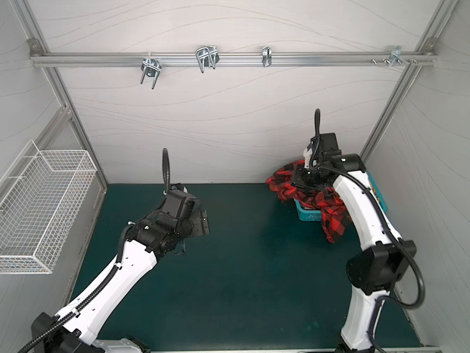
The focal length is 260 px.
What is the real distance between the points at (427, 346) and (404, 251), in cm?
58.0
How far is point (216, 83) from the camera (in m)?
0.908
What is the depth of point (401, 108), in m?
0.953
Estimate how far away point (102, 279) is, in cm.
45.7
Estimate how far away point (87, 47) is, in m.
0.820
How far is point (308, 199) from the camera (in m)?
1.044
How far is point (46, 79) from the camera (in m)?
0.865
